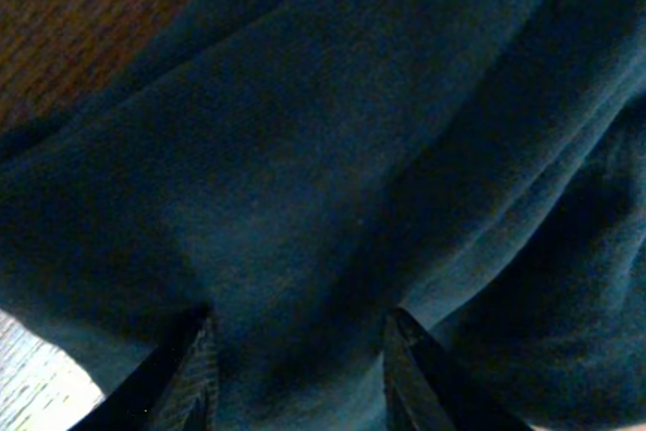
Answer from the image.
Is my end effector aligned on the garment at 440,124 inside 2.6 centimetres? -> No
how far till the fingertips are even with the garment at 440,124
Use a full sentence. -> The gripper's remaining advance to be level with the garment at 440,124 is 0.031 metres.
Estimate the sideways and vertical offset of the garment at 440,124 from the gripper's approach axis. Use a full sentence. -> The sideways and vertical offset from the gripper's axis to the garment at 440,124 is 0.031 metres right and 0.032 metres up.
